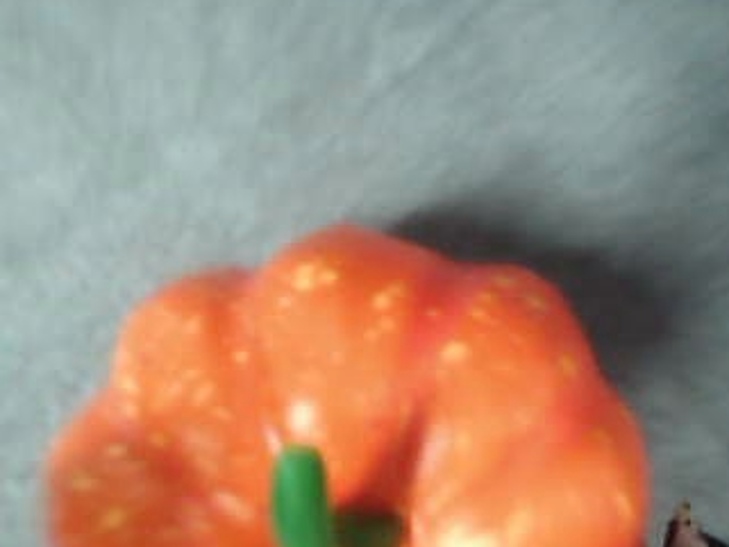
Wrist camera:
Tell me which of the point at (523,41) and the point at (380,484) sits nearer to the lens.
point at (380,484)
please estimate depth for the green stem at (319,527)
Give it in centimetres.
10.6
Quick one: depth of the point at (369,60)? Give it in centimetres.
16.7
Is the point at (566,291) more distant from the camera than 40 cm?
no
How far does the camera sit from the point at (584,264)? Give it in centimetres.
16.4
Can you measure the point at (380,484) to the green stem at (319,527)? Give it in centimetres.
1.1
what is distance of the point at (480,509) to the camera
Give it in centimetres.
11.3
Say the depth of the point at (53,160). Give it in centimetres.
17.4
